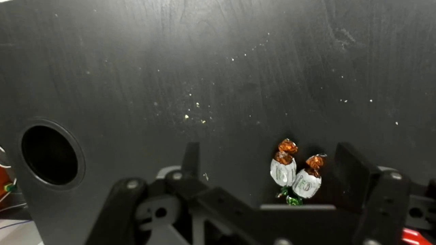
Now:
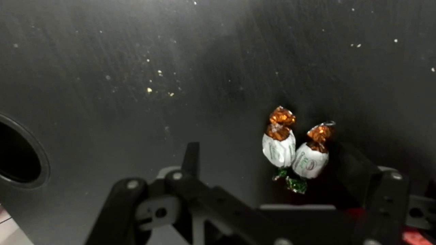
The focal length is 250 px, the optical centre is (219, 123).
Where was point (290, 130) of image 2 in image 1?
[293, 157]
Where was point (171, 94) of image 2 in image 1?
[203, 121]
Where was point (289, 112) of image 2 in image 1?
[293, 143]
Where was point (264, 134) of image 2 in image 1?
[272, 159]
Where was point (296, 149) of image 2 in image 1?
[296, 173]
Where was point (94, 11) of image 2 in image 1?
[157, 56]
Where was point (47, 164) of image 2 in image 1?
[83, 170]
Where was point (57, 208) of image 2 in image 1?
[80, 211]
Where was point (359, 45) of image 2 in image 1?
[345, 101]
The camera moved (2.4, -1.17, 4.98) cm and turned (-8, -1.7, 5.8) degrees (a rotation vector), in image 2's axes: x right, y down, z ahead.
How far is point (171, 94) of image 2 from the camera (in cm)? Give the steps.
Match in image 1: (203, 121)
Lens distortion: small
Without the rotation = (203, 121) rotated by (8, 1.7, -5.8) degrees = (208, 87)
Disparity in x = 208 - 171 = 37 px
Pixels from centre = 208 - 219 = -11 px
Depth = (focal length * move right - pixels from centre * move ahead) / disparity = (250 * 2.4 - (-11) * 4.98) / 37 = (600 - (-54.78)) / 37 = 654.78 / 37 = 17.7 cm
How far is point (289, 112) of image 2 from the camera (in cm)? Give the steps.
Match in image 1: (293, 143)
Lens distortion: small
Without the rotation = (293, 143) rotated by (8, 1.7, -5.8) degrees = (301, 100)
Disparity in x = 301 - 289 = 12 px
Pixels from centre = 301 - 219 = 82 px
Depth = (focal length * move right - pixels from centre * move ahead) / disparity = (250 * 2.4 - 82 * 4.98) / 12 = (600 - 408.36) / 12 = 191.64 / 12 = 16.0 cm
